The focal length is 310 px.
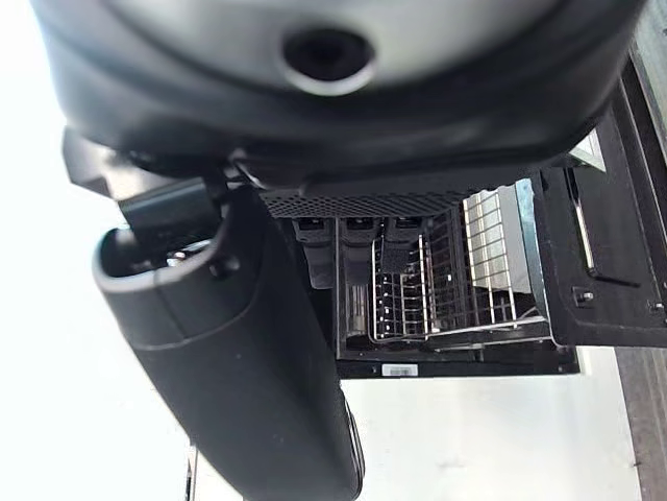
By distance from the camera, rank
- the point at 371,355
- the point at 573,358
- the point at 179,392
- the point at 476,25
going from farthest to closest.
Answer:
the point at 573,358, the point at 371,355, the point at 179,392, the point at 476,25

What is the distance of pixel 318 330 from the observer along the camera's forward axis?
0.076 m

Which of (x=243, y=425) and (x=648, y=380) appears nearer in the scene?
(x=243, y=425)

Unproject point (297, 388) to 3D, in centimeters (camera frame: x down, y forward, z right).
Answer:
(2.7, 6.6, -0.7)

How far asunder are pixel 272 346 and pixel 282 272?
0.047ft

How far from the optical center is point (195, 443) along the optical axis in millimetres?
67

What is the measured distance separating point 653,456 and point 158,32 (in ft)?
3.133

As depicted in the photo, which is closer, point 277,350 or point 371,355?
point 277,350

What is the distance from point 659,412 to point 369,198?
2.836 feet

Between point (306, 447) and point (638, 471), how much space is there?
868 mm

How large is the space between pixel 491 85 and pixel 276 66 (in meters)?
0.030

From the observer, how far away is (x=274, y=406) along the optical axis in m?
0.064

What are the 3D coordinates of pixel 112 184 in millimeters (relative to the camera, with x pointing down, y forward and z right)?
(-13, 52, -36)

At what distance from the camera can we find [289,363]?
6.4 centimetres

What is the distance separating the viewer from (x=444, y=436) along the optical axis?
44.1 centimetres

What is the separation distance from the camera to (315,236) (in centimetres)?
13.8

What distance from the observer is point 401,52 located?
0.041 m

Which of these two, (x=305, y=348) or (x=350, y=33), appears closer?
(x=350, y=33)

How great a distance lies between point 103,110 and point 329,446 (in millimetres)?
82

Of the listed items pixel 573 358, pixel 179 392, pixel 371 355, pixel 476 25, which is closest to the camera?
pixel 476 25

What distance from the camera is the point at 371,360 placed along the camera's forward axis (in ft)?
1.427

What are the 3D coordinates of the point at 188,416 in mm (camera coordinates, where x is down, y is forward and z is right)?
(30, 62, -28)

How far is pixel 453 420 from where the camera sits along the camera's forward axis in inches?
17.89
